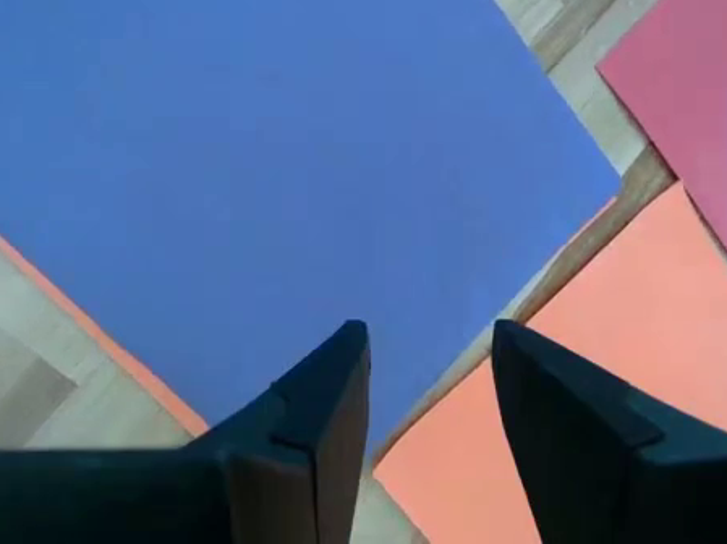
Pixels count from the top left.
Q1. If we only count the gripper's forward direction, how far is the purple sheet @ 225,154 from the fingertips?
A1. Approx. 0.131 metres.

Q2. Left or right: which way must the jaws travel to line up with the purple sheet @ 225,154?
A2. Left.

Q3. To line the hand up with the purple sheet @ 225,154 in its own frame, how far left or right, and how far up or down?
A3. Left: 0.081 metres, then up: 0.020 metres.

